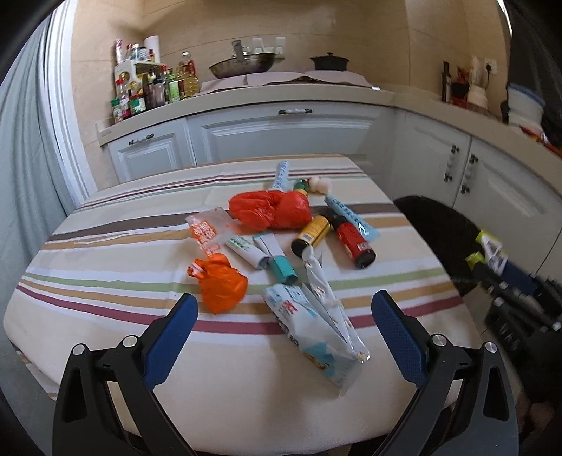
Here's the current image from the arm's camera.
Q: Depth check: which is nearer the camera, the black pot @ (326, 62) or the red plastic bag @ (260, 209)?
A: The red plastic bag.
